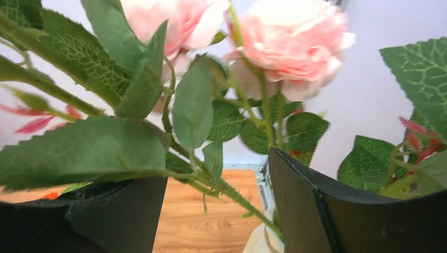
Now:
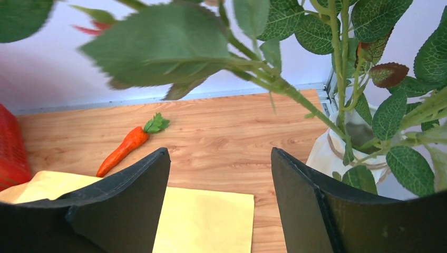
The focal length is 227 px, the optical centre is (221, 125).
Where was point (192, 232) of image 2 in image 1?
out of view
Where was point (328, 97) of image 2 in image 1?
[264, 179]
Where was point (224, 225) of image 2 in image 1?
out of view
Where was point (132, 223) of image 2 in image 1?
on the gripper
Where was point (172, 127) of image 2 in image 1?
hidden
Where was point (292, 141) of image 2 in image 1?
[229, 224]
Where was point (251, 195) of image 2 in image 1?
out of view
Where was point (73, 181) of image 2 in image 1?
out of view
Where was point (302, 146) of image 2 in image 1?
[238, 230]
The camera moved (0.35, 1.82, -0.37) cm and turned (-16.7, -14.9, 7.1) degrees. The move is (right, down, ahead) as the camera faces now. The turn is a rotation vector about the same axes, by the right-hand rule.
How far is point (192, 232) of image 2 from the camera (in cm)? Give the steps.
In image 1: out of view, so can't triangulate
Depth ~ 40.8 cm
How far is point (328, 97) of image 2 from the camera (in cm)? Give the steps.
In image 1: (264, 179)
Lens distortion: small
Corrected for the turn = (264, 179) rotated by (16.7, 14.9, -7.1) degrees = (331, 103)
Parallax in y = 103 - 97 = 6 px, too small to triangulate
Depth ~ 55.8 cm
